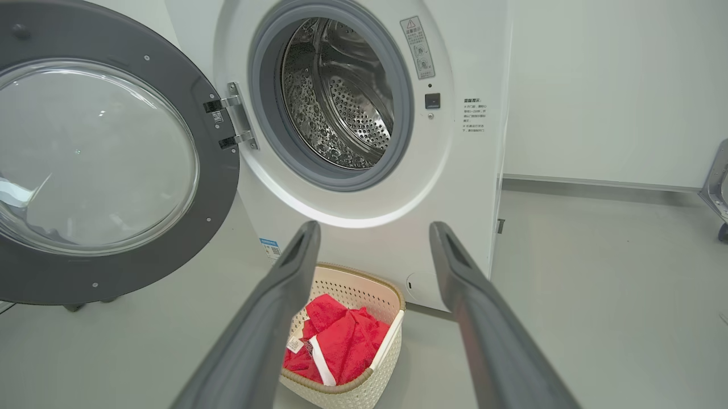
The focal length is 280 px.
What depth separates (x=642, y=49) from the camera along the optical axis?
2.102 feet

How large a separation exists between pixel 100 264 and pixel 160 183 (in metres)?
0.153

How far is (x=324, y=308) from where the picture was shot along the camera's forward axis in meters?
0.511

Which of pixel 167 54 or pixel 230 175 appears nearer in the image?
pixel 167 54

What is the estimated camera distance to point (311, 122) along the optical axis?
0.609 metres

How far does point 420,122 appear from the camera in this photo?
1.361ft

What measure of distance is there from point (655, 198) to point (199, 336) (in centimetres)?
137.9

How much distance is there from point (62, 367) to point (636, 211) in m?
1.606

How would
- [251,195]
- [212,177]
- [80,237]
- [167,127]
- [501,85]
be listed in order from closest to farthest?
[501,85] < [80,237] < [167,127] < [212,177] < [251,195]

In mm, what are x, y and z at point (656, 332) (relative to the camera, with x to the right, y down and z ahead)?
(569, 211, 495)

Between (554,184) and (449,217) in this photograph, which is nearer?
(449,217)

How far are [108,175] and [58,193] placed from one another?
6.2cm

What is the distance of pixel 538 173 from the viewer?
905 millimetres

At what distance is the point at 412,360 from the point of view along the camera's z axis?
540 mm

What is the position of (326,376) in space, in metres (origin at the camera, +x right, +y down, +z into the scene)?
(-0.051, 0.244, 0.439)

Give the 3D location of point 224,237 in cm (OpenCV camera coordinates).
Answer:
(-51.5, 5.5, 106.5)

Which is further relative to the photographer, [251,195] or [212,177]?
[251,195]

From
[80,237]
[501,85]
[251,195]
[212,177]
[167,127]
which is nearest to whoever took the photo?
[501,85]

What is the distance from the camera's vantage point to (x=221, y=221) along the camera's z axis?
0.565m

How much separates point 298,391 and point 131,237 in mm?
368

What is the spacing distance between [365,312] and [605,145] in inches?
33.25

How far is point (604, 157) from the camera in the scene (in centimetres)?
79.9

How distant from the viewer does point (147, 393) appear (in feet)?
1.815
